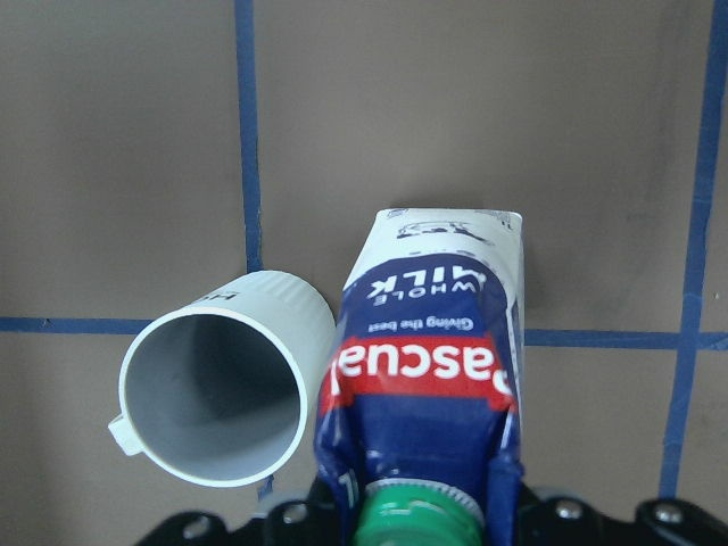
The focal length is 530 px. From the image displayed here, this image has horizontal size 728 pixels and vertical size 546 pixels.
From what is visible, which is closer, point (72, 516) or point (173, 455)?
point (173, 455)

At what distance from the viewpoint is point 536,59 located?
0.890ft

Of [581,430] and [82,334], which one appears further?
[82,334]

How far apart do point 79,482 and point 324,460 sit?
312mm

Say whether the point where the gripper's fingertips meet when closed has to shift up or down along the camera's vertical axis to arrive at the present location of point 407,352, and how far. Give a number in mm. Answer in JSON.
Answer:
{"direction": "up", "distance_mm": 37}

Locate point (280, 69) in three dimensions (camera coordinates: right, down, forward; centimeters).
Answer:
(-4.7, -11.0, 28.8)

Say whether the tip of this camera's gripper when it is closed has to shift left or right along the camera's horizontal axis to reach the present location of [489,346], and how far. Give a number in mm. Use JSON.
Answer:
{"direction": "right", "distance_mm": 20}

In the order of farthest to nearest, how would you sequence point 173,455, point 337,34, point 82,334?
point 82,334 → point 337,34 → point 173,455

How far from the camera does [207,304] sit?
0.225m

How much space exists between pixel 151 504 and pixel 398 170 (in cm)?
27.5

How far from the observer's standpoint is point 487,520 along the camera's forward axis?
0.127 m

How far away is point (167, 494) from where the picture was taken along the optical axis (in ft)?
1.158

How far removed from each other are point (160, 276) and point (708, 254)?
0.309 meters

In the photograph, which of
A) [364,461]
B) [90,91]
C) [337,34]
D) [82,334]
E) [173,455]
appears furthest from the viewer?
[82,334]

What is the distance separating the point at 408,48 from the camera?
0.910ft

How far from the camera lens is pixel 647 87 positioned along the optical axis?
10.54 inches

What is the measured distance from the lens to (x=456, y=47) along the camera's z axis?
0.275 meters

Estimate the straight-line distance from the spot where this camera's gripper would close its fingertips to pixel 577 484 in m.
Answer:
0.205

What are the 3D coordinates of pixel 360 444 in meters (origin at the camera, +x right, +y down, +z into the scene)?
(-0.002, 0.042, 0.131)

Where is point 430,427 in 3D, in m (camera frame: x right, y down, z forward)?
(0.016, 0.037, 0.128)

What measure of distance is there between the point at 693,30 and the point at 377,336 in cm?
24.1

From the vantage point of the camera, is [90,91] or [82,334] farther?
[82,334]

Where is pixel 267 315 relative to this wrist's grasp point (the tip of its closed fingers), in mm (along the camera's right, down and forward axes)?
(-55, -39, 70)

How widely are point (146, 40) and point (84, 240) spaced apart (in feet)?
0.405

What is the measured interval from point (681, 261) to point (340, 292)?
18.7cm

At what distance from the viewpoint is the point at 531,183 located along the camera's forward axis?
284mm

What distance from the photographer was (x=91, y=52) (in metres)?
0.298
